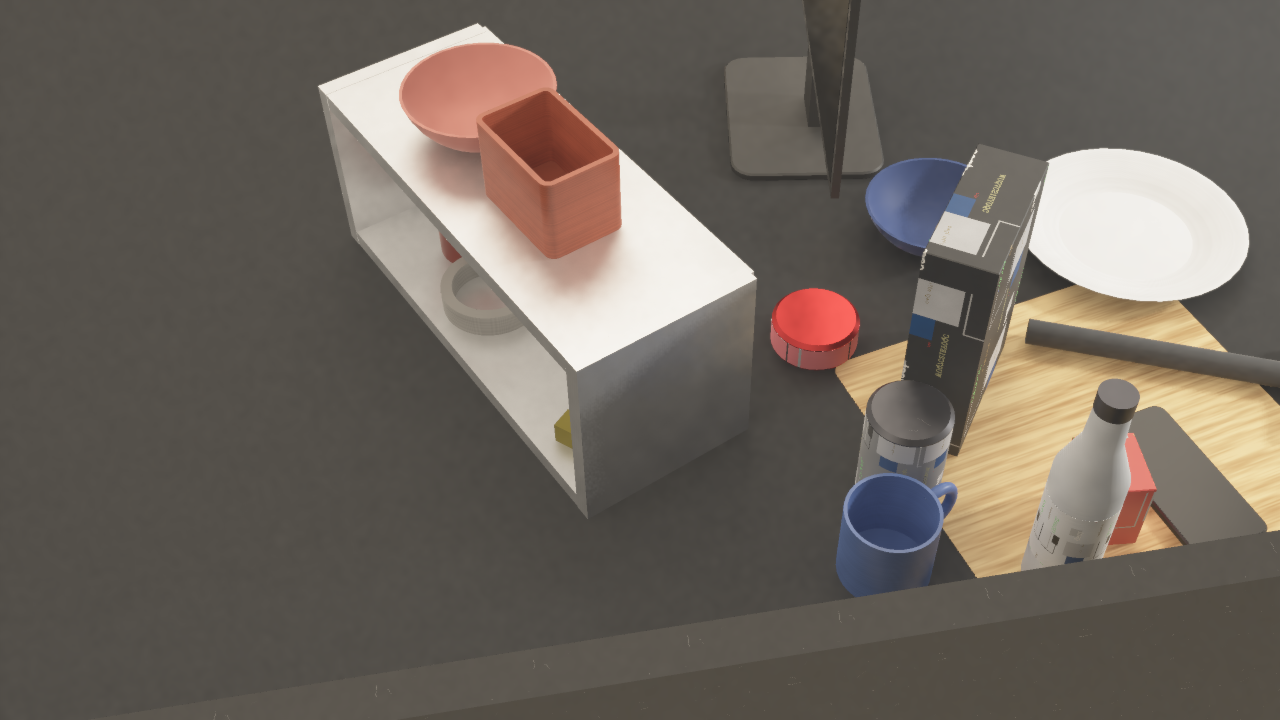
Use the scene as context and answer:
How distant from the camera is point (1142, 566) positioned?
0.54m

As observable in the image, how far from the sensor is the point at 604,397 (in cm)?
115.7

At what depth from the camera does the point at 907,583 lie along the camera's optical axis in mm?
1166

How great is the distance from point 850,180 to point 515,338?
1.422 ft

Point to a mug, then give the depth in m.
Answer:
(894, 526), 1.233 m

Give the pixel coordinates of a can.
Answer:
[906,432]

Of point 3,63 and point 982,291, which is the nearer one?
point 982,291

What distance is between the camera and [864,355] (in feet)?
4.54

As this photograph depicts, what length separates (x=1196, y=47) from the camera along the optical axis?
5.640 ft

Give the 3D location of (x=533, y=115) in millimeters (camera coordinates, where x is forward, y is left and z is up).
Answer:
(1240, 93, 214)

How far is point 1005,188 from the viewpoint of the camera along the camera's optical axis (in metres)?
1.20

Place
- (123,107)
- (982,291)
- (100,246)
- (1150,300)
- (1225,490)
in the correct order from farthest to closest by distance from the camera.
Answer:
(123,107) → (100,246) → (1150,300) → (1225,490) → (982,291)

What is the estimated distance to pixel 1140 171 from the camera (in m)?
1.54

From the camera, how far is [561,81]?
169.6 cm

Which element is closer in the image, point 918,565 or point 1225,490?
point 918,565

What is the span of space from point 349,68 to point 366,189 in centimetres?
31.9

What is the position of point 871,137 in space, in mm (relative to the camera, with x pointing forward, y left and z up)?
(1597, -261, 251)

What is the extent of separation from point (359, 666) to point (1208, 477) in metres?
0.76

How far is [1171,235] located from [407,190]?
0.79 m
